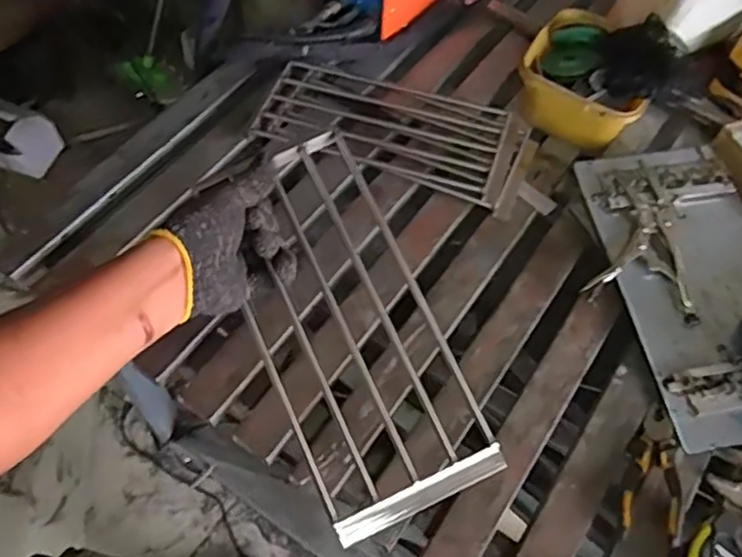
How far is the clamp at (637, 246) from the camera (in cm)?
82.1
